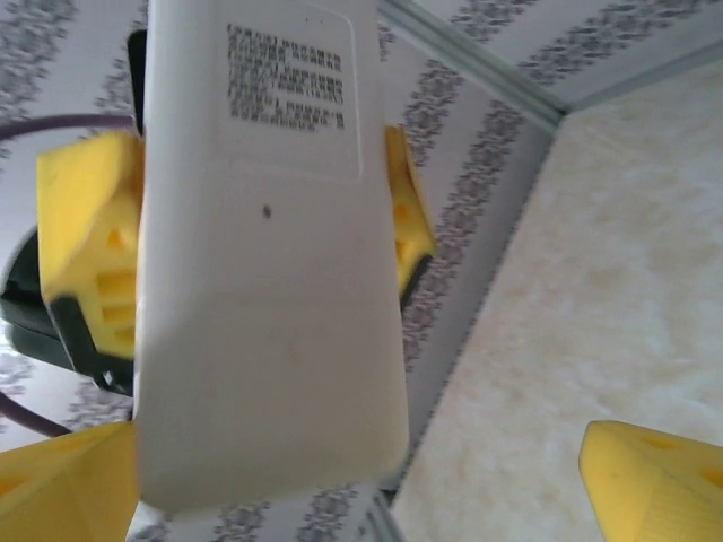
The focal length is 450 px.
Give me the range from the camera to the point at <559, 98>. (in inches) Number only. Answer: 29.6
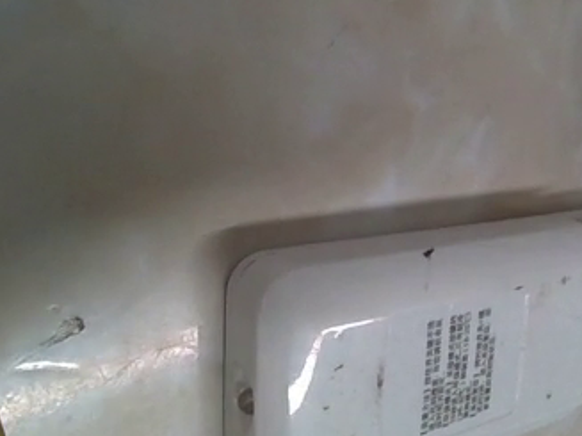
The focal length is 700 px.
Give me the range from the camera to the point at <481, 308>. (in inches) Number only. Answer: 5.9
